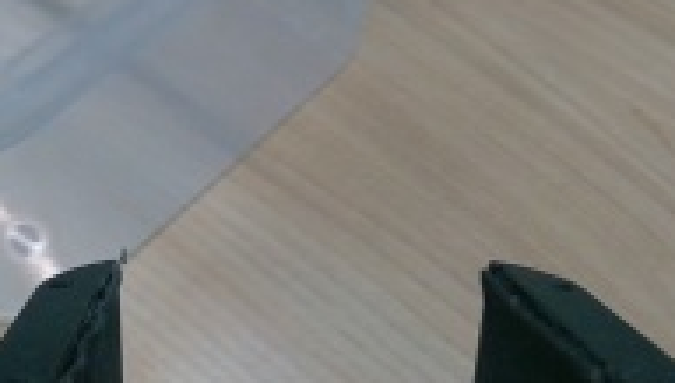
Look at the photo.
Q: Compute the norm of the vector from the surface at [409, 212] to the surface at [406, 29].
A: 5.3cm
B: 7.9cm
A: B
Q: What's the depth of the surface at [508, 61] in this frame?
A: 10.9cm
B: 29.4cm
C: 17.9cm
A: B
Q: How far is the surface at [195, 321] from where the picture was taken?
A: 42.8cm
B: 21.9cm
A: B
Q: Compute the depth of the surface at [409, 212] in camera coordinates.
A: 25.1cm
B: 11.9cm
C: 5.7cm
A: A
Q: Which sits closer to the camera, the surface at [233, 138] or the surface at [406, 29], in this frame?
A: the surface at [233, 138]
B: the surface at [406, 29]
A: A
